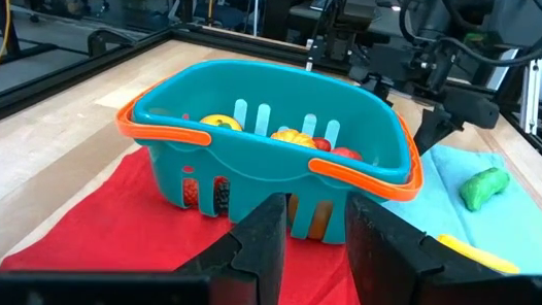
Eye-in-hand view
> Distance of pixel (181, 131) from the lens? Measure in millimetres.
230 millimetres
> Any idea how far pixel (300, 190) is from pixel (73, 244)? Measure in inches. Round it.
7 inches
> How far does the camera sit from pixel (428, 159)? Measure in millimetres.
448 millimetres
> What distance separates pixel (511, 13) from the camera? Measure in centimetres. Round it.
31 centimetres
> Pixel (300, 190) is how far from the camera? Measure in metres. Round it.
0.24 metres
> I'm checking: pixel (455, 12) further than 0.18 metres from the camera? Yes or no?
yes
